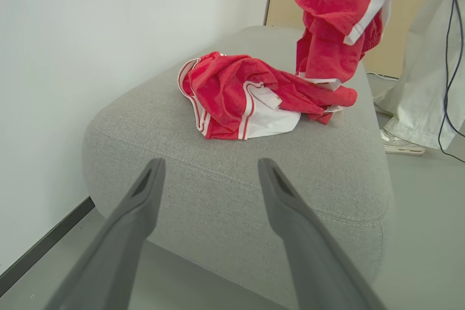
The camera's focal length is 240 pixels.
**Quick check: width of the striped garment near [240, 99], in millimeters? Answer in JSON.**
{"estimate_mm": 113}

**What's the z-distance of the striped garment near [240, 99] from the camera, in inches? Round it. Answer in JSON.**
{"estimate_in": 14}

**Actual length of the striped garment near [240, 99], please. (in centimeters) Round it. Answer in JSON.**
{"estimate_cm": 31}

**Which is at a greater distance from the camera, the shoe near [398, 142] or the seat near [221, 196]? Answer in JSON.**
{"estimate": "shoe"}

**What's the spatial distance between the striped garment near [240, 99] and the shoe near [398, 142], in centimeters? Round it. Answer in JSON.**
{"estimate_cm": 97}

